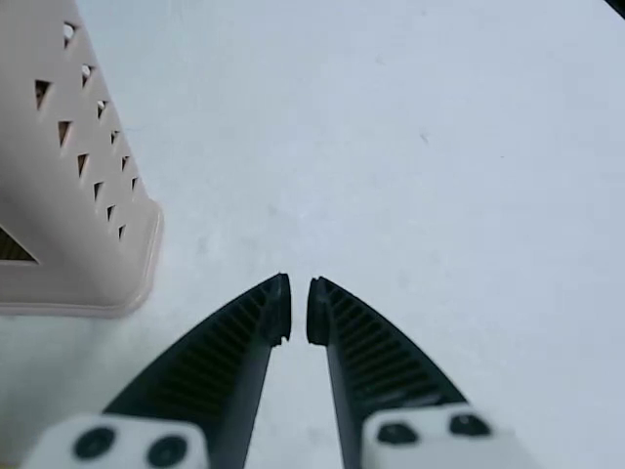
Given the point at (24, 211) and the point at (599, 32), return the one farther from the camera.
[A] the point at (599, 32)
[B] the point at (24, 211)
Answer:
A
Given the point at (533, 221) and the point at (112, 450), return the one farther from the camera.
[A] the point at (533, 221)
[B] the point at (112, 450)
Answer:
A
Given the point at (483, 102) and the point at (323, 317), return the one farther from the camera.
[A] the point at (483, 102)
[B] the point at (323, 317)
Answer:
A
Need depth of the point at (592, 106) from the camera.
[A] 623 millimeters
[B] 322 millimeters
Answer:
B
